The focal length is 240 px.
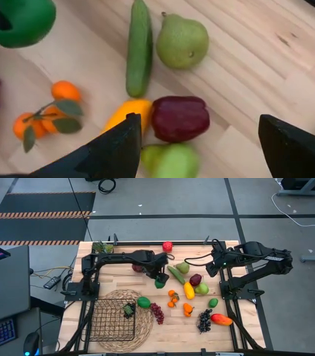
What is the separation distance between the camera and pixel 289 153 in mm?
78

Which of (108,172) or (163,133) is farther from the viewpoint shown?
(163,133)

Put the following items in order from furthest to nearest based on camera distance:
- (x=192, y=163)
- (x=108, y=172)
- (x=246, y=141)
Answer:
(x=246, y=141), (x=192, y=163), (x=108, y=172)

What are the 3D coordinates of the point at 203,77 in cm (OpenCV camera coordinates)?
(7.6, -2.0, 39.0)

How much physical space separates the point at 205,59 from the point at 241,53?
0.061 m

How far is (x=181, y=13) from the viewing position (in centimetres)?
41.4

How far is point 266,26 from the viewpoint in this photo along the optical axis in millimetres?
390

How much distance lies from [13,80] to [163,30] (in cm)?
27.6

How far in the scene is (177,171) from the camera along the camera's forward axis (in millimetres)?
312

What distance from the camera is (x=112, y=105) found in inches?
15.86

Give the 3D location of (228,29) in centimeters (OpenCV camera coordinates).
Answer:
(12.1, -10.1, 39.8)

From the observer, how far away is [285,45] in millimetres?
380

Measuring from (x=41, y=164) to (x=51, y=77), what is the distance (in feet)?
0.464

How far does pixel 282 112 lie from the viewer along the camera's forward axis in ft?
1.194

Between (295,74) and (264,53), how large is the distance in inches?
2.33

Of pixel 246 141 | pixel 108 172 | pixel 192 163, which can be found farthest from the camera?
pixel 246 141

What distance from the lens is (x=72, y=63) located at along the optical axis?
1.392 ft

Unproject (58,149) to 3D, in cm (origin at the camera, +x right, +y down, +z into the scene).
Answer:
(-15.7, 9.6, 40.3)

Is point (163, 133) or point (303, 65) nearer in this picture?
point (163, 133)

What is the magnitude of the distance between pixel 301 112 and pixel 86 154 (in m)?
0.381

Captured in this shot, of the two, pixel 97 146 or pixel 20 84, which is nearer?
pixel 97 146

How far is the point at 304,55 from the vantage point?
0.374 m

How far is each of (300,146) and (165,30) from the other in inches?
11.70
